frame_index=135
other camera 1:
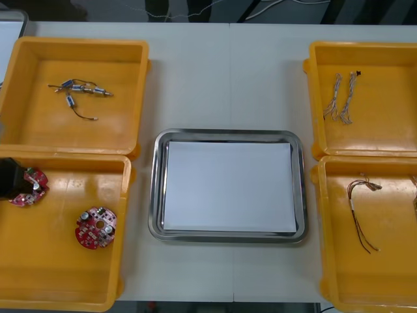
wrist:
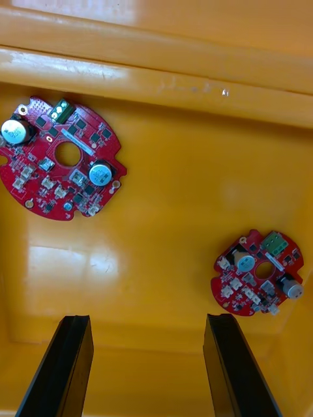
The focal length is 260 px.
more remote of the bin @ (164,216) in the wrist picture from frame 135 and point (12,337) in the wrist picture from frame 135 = Point (12,337) in the wrist picture from frame 135
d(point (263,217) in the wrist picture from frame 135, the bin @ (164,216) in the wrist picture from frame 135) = 3.4 inches
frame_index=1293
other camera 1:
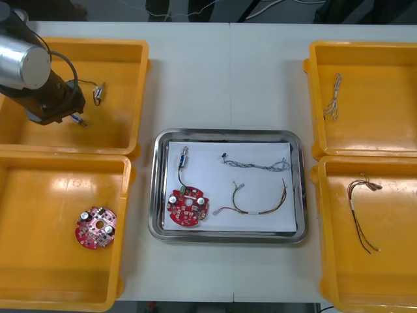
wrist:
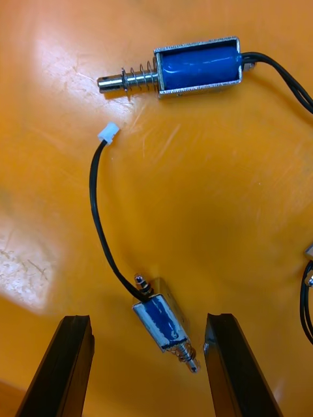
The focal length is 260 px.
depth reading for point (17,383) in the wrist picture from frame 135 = 9.9 inches
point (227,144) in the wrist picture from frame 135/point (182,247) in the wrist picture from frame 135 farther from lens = Point (182,247) in the wrist picture from frame 135
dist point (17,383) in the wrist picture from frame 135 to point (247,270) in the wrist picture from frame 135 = 9.8 inches
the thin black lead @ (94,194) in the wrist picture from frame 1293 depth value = 4.4 inches
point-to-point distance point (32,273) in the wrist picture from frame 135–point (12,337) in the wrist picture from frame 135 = 3.8 inches
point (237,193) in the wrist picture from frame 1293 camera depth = 4.5 inches
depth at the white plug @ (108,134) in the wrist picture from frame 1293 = 4.2 inches
